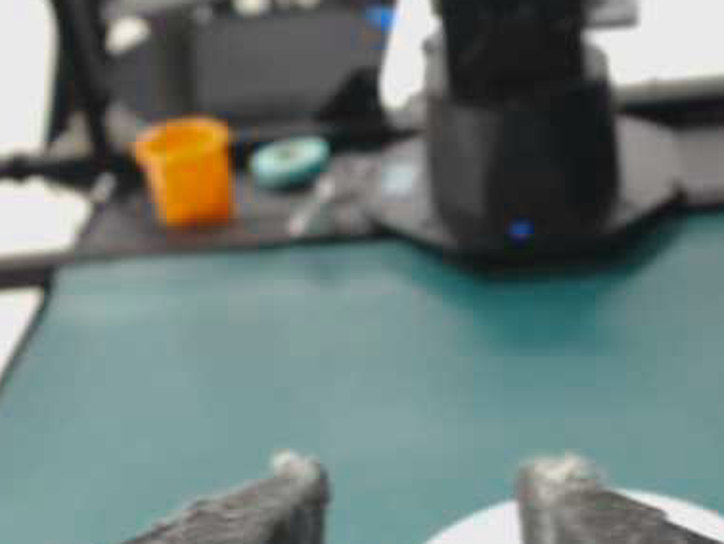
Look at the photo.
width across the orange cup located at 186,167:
61 mm
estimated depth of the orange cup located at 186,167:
839 mm
